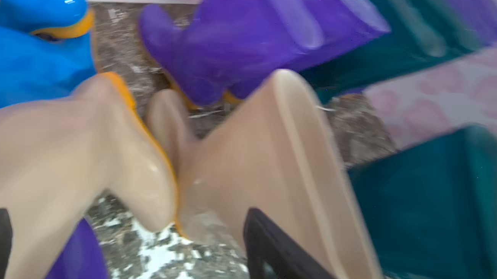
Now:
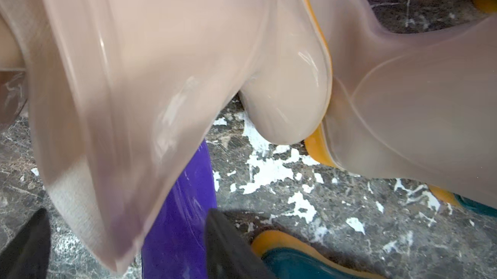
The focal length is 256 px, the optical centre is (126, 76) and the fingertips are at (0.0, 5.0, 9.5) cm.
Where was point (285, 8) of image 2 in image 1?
[125, 136]
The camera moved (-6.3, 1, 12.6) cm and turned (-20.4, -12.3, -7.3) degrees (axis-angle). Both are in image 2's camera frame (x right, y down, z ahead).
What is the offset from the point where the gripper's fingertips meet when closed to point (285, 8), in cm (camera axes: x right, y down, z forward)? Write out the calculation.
Same point in image 1: (125, 136)
Lens distortion: small
Corrected for the turn = (125, 136) rotated by (20.4, 12.3, 7.3) degrees = (179, 47)
Parallax in x = 179 - 285 = -106 px
Pixels from centre = 179 - 126 = 53 px
Depth = (focal length * move right - pixels from centre * move ahead) / parallax = (256 * (-6.3) - 53 * 12.6) / (-106) = (-1612.8 - 667.8) / (-106) = -2280.6 / (-106) = 21.5 cm
Right of the camera: about 13.4 cm
Down from the camera: about -5.4 cm
Offset = (right, down, depth) - fingertips = (13.4, -5.4, 21.5) - (0.0, 5.0, 9.5) = (13.4, -10.4, 12.0) cm
Would the fingertips close on that exact spot? no
